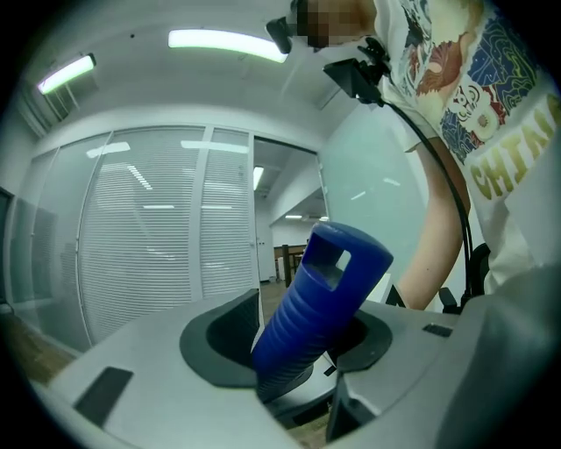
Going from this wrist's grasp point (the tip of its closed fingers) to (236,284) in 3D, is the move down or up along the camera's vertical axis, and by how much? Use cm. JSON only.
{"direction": "down", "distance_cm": 43.1}

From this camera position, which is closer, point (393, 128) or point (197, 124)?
point (393, 128)

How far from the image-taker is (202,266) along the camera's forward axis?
904 mm

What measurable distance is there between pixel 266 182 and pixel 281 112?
10.050 ft

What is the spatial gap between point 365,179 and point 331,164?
0.543 meters

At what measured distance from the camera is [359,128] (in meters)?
1.054

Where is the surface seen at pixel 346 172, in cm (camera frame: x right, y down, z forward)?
(66.3, -57.0, 130.3)

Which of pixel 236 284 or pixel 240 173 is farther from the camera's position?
pixel 240 173

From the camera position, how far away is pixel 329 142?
149.3 centimetres

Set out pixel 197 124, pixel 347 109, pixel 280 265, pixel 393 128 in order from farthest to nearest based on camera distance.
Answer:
pixel 280 265, pixel 347 109, pixel 197 124, pixel 393 128

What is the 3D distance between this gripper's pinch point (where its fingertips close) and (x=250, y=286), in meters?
1.062

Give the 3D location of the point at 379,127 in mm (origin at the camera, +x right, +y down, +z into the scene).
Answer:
(837, -872, 874)

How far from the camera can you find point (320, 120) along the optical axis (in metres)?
2.030

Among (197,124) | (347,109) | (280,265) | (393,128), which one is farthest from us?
(280,265)

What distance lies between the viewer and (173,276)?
0.783 m

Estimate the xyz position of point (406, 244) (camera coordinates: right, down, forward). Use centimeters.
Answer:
(94.9, 15.3, 82.0)

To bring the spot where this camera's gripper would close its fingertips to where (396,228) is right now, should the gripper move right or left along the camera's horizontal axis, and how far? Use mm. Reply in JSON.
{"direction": "right", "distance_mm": 894}

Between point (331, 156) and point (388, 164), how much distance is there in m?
0.751

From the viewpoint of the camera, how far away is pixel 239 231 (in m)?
1.090

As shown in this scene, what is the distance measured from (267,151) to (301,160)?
3.240 feet

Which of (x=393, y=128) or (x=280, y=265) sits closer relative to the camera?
(x=393, y=128)

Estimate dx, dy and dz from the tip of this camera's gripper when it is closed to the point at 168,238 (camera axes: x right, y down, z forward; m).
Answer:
(-0.914, 0.057, 0.718)

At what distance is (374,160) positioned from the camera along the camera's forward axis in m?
0.992

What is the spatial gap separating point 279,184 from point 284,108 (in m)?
2.548

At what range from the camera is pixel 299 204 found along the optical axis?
3.411 meters

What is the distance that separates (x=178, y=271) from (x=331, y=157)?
6.393 feet

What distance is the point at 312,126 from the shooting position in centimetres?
186.4
